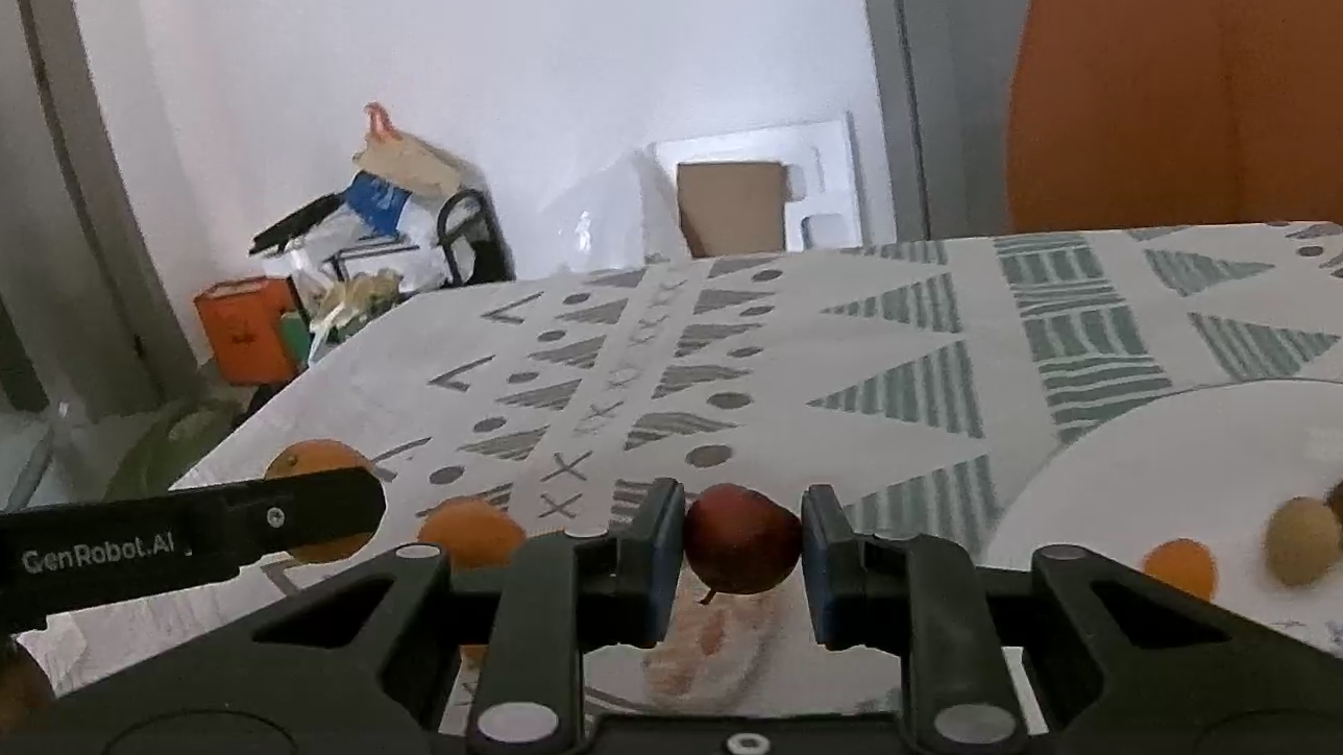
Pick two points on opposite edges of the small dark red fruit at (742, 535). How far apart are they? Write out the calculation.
Real size ≈ 1.8 cm
Edges: (735, 485), (750, 594)
Size in the image = sqrt((750 - 735)^2 + (594 - 485)^2) = 110 px
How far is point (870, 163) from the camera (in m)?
1.666
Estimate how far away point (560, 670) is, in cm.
6.4
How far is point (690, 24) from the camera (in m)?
1.608
